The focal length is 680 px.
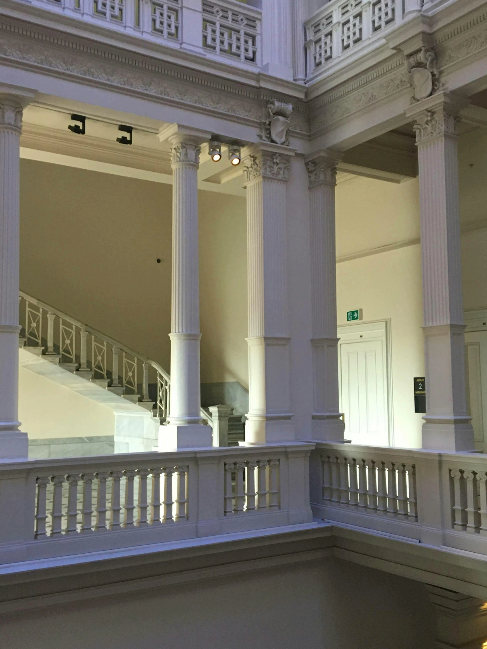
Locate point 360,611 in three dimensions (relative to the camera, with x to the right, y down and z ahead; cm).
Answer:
(124, 304, 715)

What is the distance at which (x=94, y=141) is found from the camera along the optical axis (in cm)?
830

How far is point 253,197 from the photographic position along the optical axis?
7773 mm

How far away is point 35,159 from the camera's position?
27.7 feet

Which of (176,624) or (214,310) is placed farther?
(214,310)

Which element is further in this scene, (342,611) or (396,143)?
(396,143)

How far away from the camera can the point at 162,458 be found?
640 cm

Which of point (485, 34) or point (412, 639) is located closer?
point (485, 34)

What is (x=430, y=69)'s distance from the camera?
6.46 m

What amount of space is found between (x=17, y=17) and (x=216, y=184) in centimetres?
392

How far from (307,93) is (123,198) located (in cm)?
564

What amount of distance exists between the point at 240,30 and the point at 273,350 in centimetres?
371

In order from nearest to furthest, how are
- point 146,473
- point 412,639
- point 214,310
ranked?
point 146,473, point 412,639, point 214,310

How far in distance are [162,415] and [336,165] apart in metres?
5.12

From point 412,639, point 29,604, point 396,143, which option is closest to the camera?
point 29,604

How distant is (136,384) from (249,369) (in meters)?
4.54

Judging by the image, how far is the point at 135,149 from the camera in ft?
28.5

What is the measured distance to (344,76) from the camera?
751cm

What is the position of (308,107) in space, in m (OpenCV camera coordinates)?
(0.79, -2.63, 8.15)

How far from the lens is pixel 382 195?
9.81 meters

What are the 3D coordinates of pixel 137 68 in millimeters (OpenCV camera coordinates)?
(-1084, -2620, 6914)

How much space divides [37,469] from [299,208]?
4226 millimetres

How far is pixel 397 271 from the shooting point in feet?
31.2
